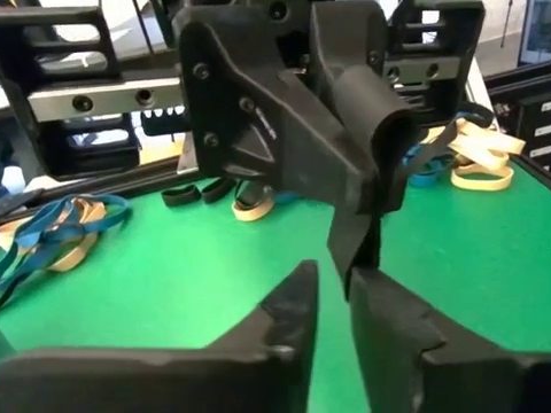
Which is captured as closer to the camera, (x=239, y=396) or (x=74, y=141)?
(x=239, y=396)

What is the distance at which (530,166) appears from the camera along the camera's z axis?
1.416ft

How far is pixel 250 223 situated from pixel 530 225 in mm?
311

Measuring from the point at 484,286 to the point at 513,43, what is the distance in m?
3.34

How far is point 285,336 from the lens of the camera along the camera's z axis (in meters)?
0.06

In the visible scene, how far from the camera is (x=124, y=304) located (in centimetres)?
40.8

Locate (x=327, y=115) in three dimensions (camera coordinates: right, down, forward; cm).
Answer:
(1.4, -2.4, 9.7)

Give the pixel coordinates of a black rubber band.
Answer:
[217, 191]

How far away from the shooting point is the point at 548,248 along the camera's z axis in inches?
13.08

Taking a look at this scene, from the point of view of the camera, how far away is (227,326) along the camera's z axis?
1.155 ft

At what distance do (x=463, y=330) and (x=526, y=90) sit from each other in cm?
66.1

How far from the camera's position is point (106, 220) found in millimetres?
522

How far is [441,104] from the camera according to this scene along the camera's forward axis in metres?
0.18

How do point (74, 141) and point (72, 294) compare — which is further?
point (72, 294)

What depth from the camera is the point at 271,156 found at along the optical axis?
121 mm

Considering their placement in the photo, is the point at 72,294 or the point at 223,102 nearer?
the point at 223,102

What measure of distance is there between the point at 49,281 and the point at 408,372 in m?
0.51

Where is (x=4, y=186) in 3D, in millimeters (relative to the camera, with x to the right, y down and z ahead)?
(-1654, -122, 2375)
